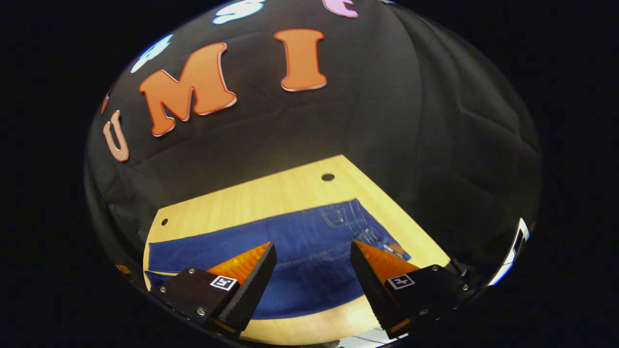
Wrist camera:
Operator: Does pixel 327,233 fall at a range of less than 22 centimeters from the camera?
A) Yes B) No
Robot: B)
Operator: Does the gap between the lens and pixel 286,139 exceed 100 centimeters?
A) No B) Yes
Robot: A)
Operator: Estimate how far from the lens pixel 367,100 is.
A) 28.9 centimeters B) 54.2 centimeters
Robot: B)
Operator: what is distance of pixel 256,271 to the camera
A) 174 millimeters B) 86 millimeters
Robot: B)
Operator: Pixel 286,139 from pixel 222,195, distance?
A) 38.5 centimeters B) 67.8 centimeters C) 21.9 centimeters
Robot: A)
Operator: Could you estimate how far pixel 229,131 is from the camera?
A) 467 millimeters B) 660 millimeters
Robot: A)
